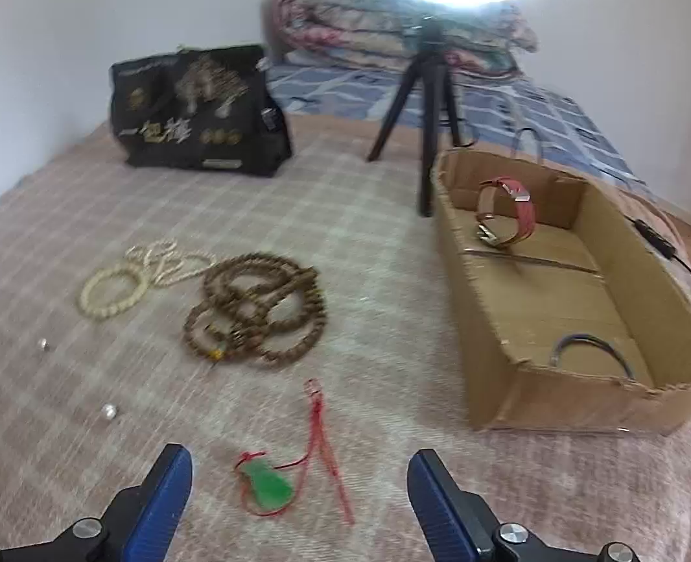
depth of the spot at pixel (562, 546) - 14.8 centimetres.
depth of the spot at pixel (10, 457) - 16.1 centimetres.
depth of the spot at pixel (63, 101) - 51.6 centimetres.
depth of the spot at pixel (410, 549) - 15.1 centimetres.
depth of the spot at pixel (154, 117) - 42.7 centimetres.
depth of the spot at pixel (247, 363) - 22.9 centimetres.
